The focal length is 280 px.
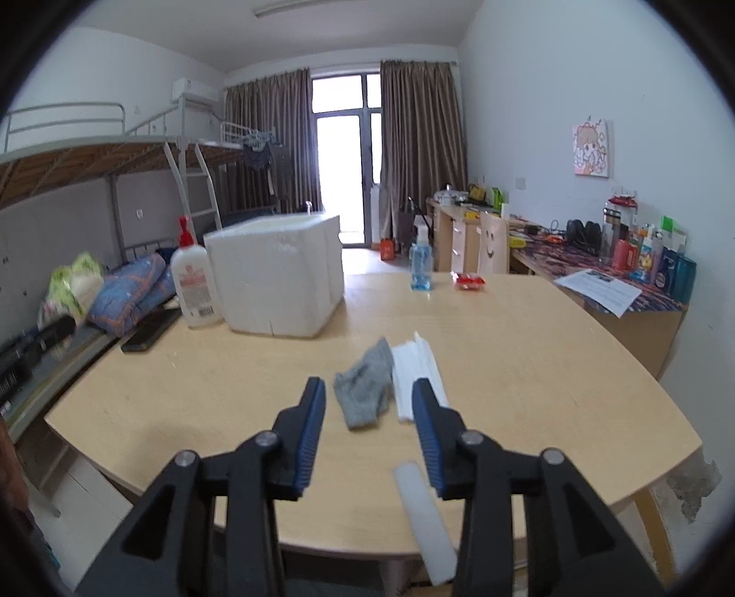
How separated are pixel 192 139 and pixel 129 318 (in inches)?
56.26

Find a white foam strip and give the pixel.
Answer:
(425, 523)

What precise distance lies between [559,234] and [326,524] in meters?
1.451

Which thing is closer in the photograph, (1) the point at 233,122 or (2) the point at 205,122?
(2) the point at 205,122

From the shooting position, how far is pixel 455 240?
6.276ft

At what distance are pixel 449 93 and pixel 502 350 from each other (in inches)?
153.72

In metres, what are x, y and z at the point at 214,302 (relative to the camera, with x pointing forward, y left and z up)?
(0.442, 0.269, 0.019)

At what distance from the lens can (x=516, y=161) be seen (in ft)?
5.878

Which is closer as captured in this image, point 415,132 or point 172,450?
point 172,450

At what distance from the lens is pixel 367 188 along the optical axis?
360.5 centimetres

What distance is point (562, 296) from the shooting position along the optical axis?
52.0 cm

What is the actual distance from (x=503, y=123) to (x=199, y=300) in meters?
2.642

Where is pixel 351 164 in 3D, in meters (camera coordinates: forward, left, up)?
(3.494, 0.223, 2.049)

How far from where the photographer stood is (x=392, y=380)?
31.0 cm

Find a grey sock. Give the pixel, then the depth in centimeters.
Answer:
[365,391], 27.5 centimeters

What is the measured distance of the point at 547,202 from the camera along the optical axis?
144.0 centimetres

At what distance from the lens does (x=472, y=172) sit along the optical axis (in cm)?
297.3

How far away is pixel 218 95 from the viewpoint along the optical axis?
2715 millimetres

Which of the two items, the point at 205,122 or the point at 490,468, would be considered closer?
the point at 490,468
